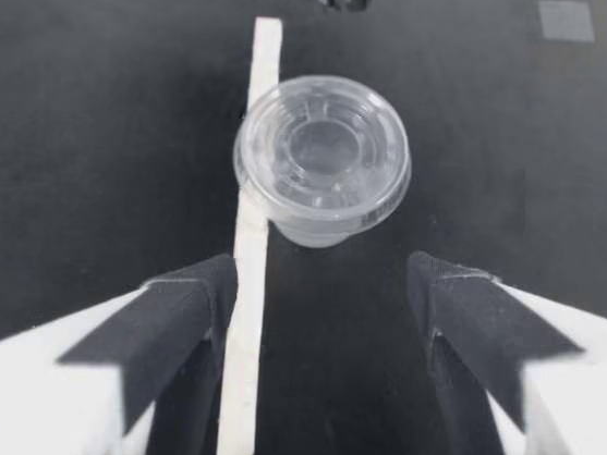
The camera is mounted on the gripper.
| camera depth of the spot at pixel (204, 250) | 8 inches. |
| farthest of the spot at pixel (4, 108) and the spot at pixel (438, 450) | The spot at pixel (4, 108). |
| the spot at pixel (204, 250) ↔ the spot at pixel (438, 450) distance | 3 inches. |
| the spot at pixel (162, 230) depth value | 8 inches. |
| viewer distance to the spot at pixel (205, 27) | 9 inches. |
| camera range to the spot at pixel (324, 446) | 7 inches. |
